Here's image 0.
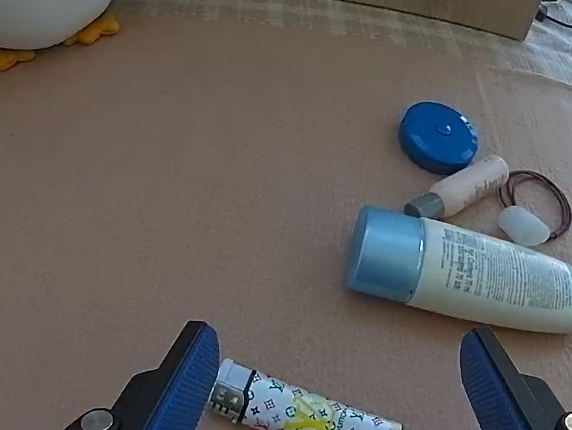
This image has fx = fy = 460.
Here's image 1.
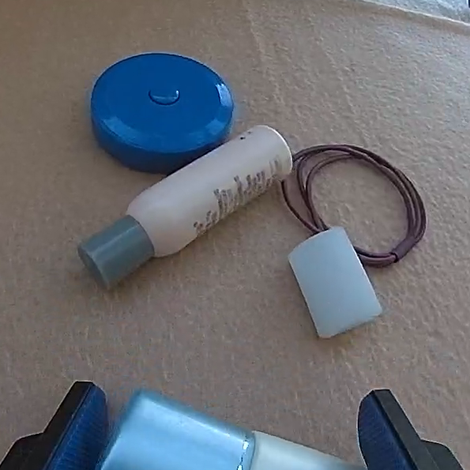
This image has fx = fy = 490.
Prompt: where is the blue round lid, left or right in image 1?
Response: Left.

